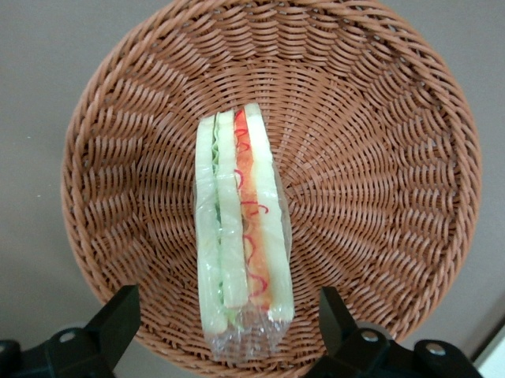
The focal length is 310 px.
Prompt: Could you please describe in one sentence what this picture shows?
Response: A sandwich in clear plastic wrapping lies in a round brown wicker basket on a grey surface, with two black gripper fingers visible at the bottom.

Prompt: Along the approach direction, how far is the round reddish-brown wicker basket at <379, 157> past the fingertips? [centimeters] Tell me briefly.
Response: 9.6 centimeters from the fingertips.

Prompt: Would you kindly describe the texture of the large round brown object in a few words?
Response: Woven, interlaced strands

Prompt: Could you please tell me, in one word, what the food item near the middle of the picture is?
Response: Sandwich

